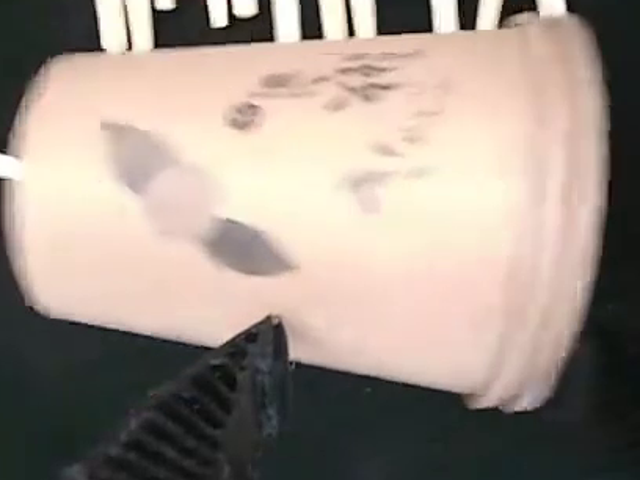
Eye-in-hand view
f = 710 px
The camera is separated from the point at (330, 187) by 108 mm.
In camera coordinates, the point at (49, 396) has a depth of 208 mm.
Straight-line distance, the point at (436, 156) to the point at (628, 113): 77 mm.
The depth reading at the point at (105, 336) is 196 mm.
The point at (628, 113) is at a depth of 159 mm.
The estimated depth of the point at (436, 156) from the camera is 106 mm.
